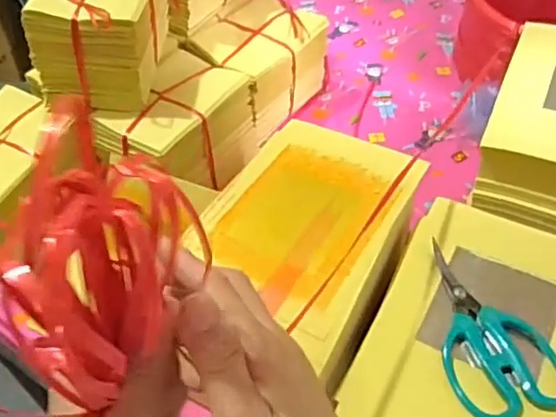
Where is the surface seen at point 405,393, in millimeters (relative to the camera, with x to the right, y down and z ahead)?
(92, 135, 456)

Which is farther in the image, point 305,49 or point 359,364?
point 305,49

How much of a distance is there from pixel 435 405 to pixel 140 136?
0.385m

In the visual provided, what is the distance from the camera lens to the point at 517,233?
544 millimetres

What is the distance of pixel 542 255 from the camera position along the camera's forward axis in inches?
20.63

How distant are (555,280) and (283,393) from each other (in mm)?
345

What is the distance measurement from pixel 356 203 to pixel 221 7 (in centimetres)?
38.0

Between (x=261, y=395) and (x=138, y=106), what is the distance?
455mm

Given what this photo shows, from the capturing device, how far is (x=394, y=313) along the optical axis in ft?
1.640

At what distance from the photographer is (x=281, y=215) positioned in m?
0.541

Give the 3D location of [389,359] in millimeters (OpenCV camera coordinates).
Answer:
(84, 115, 473)

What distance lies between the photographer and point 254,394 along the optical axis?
9.52 inches

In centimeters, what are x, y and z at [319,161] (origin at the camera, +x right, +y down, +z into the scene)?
(4.0, -4.8, 58.5)

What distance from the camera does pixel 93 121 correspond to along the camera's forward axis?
62.9 centimetres

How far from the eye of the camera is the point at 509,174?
0.547 metres

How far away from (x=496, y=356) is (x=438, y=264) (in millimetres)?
91

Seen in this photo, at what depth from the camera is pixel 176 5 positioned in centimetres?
70.7

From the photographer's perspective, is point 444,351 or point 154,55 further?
point 154,55

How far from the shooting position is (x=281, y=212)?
1.783ft

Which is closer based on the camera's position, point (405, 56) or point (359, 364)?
point (359, 364)

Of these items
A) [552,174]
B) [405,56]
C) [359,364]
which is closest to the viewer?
[359,364]

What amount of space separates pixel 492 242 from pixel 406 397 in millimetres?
168

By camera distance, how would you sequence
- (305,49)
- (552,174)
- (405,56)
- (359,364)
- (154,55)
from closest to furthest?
(359,364) → (552,174) → (154,55) → (305,49) → (405,56)
